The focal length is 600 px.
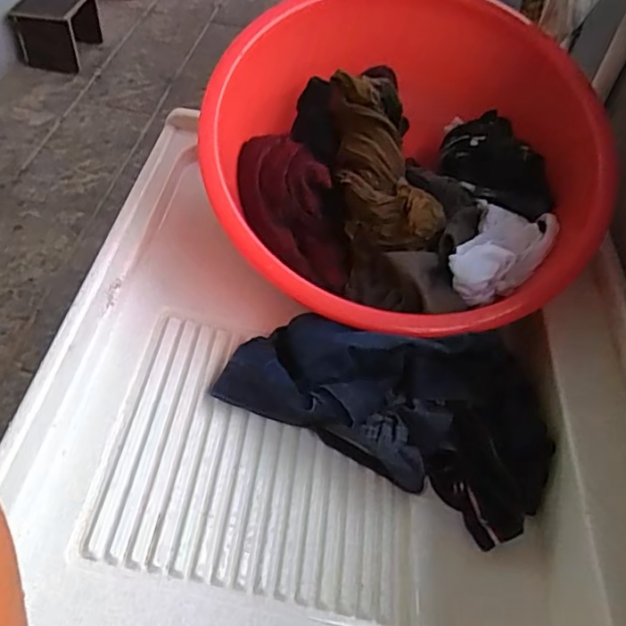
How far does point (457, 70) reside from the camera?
76.9cm

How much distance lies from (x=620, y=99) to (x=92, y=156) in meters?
1.697

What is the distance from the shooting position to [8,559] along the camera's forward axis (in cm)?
29.2

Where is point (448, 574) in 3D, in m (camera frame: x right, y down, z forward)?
(0.118, 0.229, 0.531)

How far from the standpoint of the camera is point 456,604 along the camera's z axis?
20.27 inches

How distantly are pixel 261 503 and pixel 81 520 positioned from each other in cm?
15.0

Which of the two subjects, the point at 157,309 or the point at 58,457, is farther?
the point at 157,309

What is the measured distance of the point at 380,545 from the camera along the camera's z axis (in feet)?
1.746

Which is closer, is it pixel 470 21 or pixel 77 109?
pixel 470 21

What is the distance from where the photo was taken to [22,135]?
6.835 ft

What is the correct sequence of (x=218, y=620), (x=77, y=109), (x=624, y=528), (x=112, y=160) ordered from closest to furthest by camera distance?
(x=218, y=620) → (x=624, y=528) → (x=112, y=160) → (x=77, y=109)

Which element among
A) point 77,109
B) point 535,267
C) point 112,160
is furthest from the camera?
point 77,109

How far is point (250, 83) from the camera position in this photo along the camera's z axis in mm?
769

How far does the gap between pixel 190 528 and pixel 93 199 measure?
1.563 meters

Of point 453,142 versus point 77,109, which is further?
point 77,109

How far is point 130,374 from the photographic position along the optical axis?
57.2cm

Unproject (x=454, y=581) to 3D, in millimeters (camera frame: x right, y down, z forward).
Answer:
(122, 233, 528)

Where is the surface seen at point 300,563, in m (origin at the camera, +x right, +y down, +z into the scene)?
(-0.011, 0.209, 0.503)

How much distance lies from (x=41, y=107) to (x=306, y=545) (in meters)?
2.209

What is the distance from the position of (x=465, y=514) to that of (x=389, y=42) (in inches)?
21.69

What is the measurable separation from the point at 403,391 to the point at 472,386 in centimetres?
6.4

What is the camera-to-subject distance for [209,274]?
0.686m

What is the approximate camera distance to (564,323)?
27.02 inches
